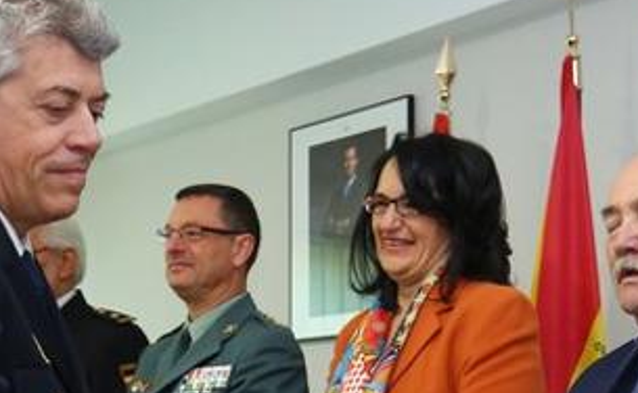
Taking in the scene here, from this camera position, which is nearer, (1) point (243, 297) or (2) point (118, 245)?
(1) point (243, 297)

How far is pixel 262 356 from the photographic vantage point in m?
2.79

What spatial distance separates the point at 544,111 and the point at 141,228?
236cm

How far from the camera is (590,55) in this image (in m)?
3.17

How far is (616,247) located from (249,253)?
1259 mm

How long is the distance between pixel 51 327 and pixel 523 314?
1.11 m

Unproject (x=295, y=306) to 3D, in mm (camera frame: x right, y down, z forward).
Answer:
(-79, 377, 4086)

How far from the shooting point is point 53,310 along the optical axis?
4.73ft

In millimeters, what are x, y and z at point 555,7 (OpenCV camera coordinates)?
(654, -524, 3288)

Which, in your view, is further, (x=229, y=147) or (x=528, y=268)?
(x=229, y=147)

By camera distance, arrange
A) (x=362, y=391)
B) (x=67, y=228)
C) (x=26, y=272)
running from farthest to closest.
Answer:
(x=67, y=228) → (x=362, y=391) → (x=26, y=272)

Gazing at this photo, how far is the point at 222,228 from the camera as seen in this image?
3158mm

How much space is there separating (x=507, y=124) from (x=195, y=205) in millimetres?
913

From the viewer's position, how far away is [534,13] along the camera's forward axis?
3.36 meters

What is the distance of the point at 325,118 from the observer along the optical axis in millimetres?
4094

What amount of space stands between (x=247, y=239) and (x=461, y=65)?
882mm

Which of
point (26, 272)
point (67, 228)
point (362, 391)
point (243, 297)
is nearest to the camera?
point (26, 272)

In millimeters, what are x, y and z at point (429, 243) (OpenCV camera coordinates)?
(231, 98, 2469)

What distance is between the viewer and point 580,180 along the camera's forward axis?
9.37ft

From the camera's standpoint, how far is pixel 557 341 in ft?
9.04

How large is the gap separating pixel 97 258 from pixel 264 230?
1.35 metres

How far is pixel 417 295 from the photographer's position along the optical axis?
243 centimetres

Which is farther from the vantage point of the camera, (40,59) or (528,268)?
(528,268)
